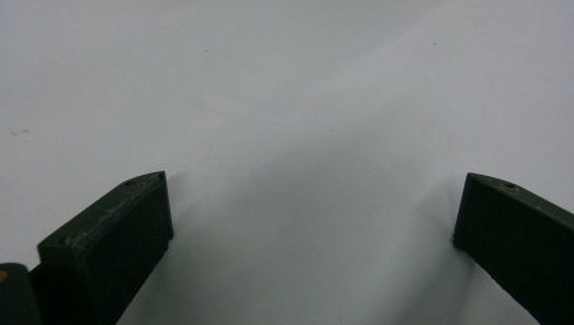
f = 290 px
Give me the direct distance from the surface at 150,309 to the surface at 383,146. Around 9.9 cm, point to point.
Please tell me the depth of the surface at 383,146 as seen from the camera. The surface at 383,146 sits about 11.6 cm away.
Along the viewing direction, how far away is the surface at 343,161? The surface at 343,161 sits about 11.3 cm away.
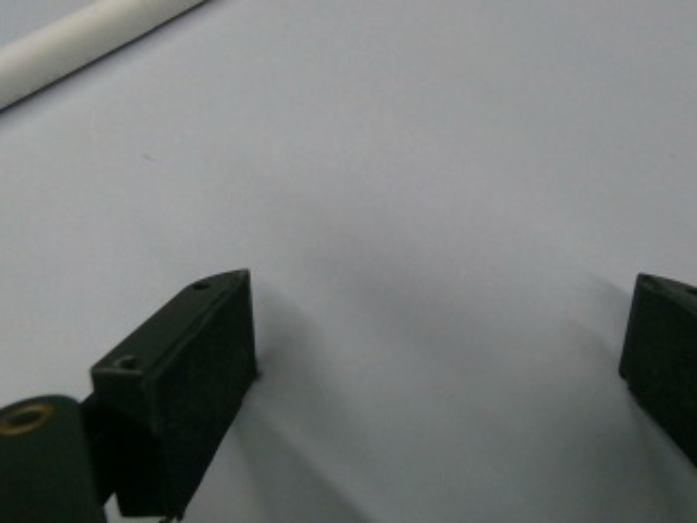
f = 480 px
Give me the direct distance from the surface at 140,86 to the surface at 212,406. Around 11.4 cm, point to point.
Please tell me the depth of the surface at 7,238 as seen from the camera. The surface at 7,238 sits about 12.6 cm away.
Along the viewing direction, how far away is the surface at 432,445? The surface at 432,445 sits about 9.5 cm away.
